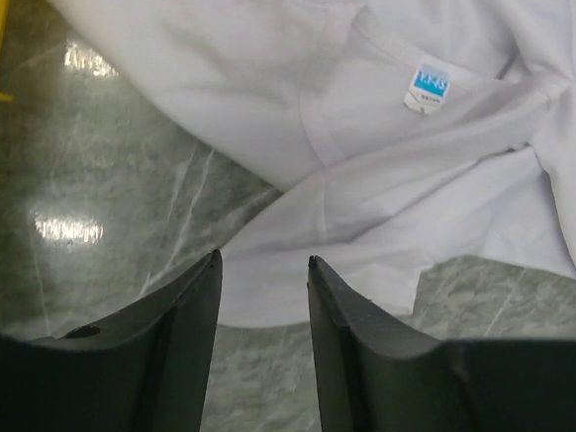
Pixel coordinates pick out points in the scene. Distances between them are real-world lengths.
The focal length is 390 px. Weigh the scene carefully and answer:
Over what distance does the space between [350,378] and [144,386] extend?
1.44 inches

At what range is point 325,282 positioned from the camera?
113 mm

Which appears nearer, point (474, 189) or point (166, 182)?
point (166, 182)

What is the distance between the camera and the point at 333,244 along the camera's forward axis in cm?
25.7

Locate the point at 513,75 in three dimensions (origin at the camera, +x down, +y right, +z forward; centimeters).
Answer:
(-10.2, 16.3, 28.1)

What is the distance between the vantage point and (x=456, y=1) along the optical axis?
0.25m

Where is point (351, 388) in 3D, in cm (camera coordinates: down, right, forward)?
(2.8, 1.0, 6.2)

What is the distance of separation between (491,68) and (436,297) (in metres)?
0.18

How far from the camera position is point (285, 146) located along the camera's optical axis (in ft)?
0.78

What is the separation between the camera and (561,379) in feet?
0.10

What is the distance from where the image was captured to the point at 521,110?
0.27 meters

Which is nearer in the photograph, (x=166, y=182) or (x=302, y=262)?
(x=166, y=182)

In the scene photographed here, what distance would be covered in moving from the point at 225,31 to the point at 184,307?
0.538 feet

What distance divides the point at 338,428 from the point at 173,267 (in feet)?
0.59

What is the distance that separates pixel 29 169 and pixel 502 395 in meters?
0.23

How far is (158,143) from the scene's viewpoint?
21.5cm

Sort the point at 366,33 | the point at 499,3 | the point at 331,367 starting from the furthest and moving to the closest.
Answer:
the point at 499,3
the point at 366,33
the point at 331,367

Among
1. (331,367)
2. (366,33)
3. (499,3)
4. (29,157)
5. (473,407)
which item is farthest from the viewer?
(499,3)

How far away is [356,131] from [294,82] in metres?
0.05

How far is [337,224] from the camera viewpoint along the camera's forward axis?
0.25 metres

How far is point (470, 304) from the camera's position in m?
0.33

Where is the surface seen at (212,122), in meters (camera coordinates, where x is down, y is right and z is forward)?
(-0.053, -0.043, 0.219)

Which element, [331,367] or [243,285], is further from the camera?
[243,285]
